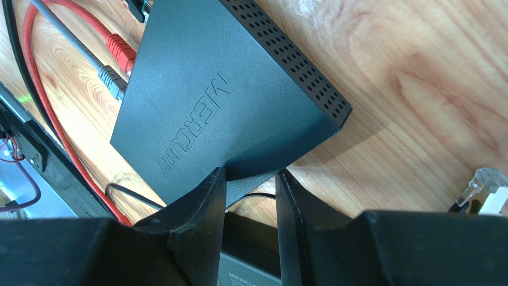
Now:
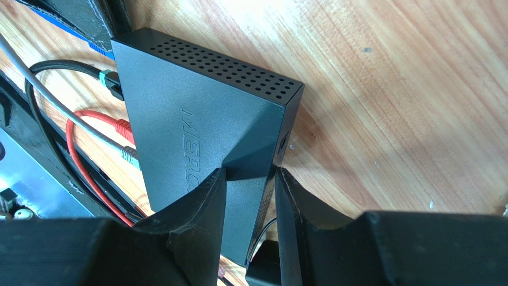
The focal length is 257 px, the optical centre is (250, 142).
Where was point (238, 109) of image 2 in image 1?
[205, 154]
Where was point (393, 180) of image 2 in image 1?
[340, 207]
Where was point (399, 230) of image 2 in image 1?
on the gripper
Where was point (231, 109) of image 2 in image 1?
[201, 153]
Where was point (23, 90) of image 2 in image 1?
[57, 142]
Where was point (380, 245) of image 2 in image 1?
on the gripper
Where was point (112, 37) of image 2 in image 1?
moved
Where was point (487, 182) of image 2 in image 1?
[407, 205]
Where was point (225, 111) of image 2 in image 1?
[197, 155]
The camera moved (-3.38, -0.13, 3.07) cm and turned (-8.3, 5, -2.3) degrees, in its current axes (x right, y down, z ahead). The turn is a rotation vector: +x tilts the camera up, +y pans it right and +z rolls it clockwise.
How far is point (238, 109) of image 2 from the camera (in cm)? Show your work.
Same point in image 1: (205, 154)
Lens distortion: small
Without the rotation = (205, 154) rotated by (8.3, -5, 2.3) degrees = (181, 114)
Disparity in x = 181 - 238 = -57 px
Pixels from centre = 181 - 250 = -69 px
Depth = (focal length * move right - pixels from centre * move ahead) / disparity = (257 * (-3.38) - (-69) * 3.07) / (-57) = (-868.66 - (-211.83)) / (-57) = -656.83 / (-57) = 11.5 cm
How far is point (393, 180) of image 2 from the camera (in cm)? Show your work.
Same point in image 1: (340, 207)
Lens distortion: small
Without the rotation = (340, 207) rotated by (8.3, -5, 2.3) degrees = (312, 170)
Disparity in x = 312 - 393 = -81 px
Pixels from centre = 312 - 250 = 62 px
Depth = (focal length * move right - pixels from centre * move ahead) / disparity = (257 * (-3.38) - 62 * 3.07) / (-81) = (-868.66 - 190.34) / (-81) = -1059 / (-81) = 13.1 cm
